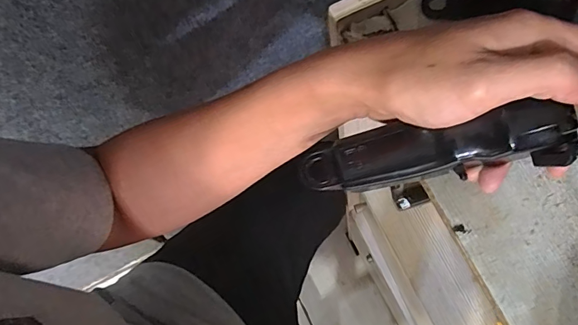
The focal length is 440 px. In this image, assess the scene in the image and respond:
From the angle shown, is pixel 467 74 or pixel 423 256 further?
pixel 423 256

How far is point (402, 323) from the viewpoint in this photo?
1046 mm

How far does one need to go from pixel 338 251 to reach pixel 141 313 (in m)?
0.681

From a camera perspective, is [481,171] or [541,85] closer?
[541,85]

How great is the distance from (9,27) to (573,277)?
51.4 centimetres

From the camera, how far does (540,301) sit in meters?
0.231

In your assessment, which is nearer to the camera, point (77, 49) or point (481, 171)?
point (481, 171)

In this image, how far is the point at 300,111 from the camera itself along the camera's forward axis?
0.276 metres

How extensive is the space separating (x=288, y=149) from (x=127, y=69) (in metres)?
0.337

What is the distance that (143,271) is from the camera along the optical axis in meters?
0.583

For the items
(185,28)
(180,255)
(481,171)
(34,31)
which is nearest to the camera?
(481,171)

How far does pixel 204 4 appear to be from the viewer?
530 mm

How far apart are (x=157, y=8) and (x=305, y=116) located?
11.94 inches

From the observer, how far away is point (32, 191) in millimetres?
305

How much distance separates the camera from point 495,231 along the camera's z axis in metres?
0.248

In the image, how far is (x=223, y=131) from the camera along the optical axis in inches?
12.08

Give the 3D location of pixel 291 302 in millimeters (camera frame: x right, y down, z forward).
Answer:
(5, 199, 609)

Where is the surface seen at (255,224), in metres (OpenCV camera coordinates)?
(-0.046, 0.091, 0.629)

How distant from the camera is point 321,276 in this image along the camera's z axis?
111.5cm

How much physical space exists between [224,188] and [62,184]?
0.110 m

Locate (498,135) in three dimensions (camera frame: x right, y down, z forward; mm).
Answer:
(118, -15, 236)

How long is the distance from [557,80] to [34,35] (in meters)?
0.470

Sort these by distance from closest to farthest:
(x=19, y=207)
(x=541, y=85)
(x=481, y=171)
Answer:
1. (x=541, y=85)
2. (x=481, y=171)
3. (x=19, y=207)
